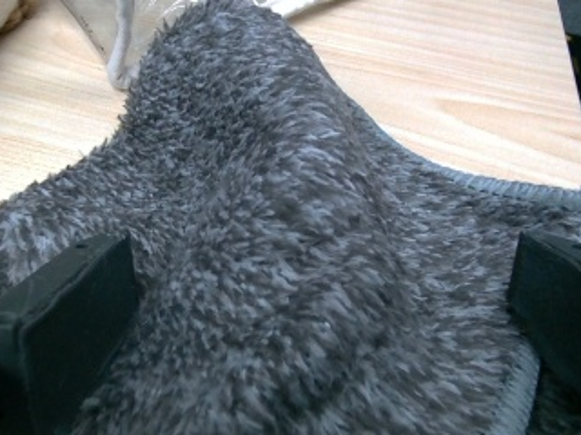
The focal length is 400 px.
Pick the farther one: the cloth at (284, 225) or point (541, 167). Format: JSON
Answer:
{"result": "point (541, 167)"}
Tell me the distance from the viewpoint to point (393, 347). (Unit: cm) Format: JSON
Answer:
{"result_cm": 7.2}
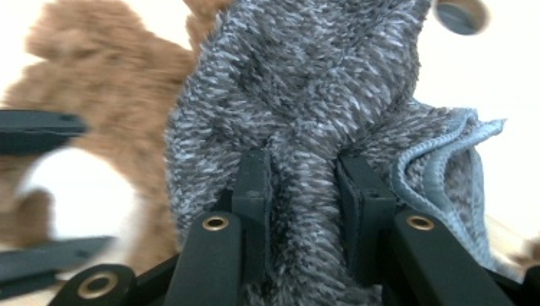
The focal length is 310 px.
Pick the farther one: point (62, 124) or point (189, 145). Format: JSON
Answer:
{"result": "point (62, 124)"}
Tell me the distance from the viewpoint to point (507, 7). (Unit: cm) Format: JSON
Answer:
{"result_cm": 27.1}
